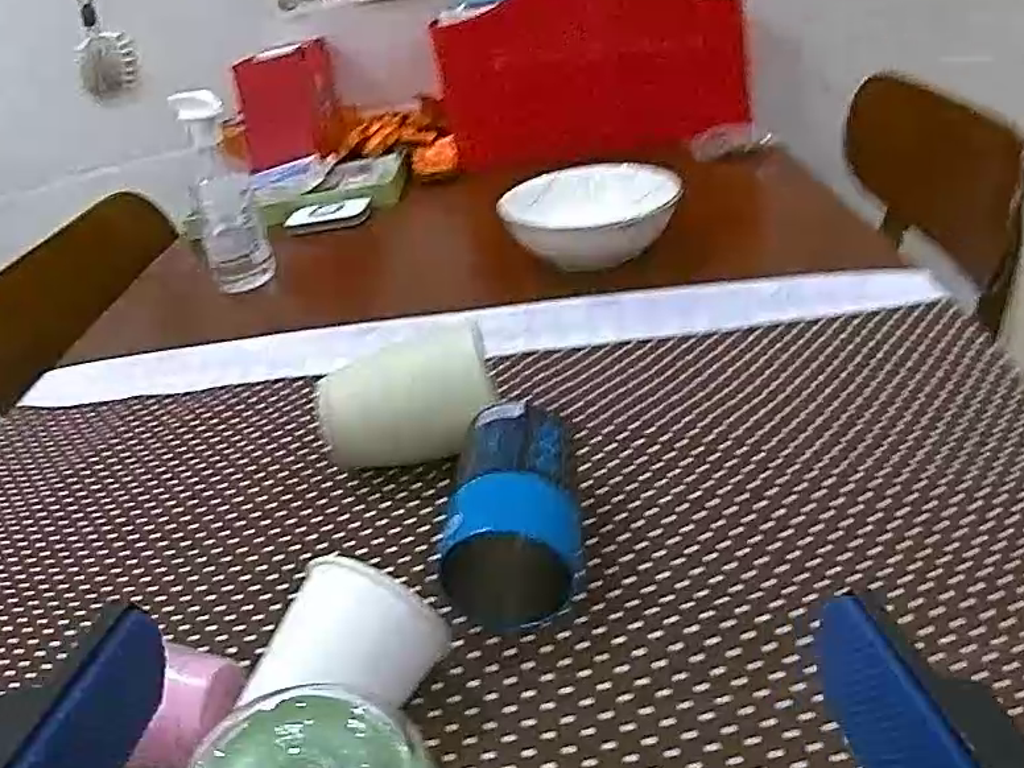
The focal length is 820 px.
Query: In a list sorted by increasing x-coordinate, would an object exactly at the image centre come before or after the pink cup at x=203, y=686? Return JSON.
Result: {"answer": "after"}
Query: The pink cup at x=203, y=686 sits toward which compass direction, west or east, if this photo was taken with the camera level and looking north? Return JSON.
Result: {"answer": "west"}
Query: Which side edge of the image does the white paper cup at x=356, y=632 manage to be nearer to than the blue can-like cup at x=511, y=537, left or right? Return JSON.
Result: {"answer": "left"}
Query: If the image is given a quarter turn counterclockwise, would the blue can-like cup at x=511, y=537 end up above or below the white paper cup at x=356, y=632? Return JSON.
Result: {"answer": "above"}
